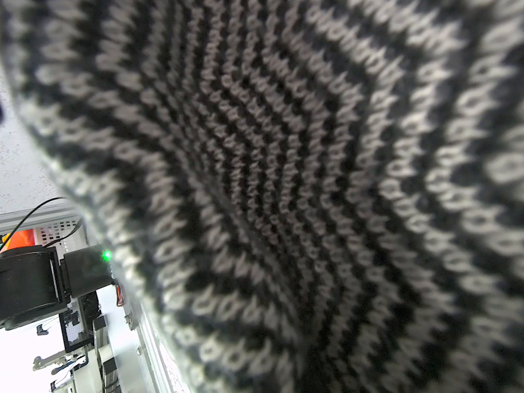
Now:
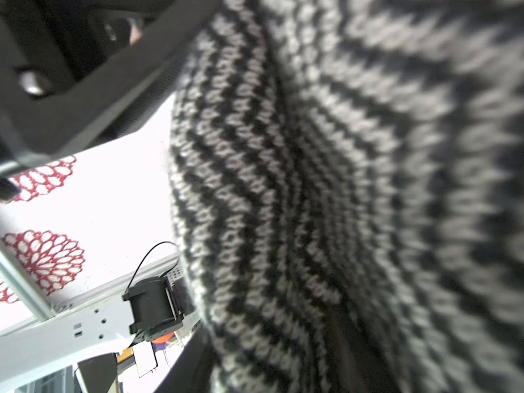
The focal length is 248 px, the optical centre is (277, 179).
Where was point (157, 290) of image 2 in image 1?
[35, 266]
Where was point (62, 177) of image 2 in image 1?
out of view
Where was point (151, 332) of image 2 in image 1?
[15, 321]
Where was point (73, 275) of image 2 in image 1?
out of view
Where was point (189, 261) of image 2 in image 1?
moved
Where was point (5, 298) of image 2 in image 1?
out of view
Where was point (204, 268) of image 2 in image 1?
moved
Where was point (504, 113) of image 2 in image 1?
moved
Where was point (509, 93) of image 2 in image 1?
moved
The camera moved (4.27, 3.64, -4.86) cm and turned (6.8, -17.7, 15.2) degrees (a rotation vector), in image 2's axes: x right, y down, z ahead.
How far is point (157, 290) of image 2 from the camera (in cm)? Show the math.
Match in image 1: (35, 266)
Lens distortion: small, but non-square pixels can throw off triangulation
Estimated depth ≈ 40.4 cm
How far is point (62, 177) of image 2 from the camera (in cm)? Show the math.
Match in image 1: out of view, so can't triangulate
Estimated depth ≈ 54.2 cm
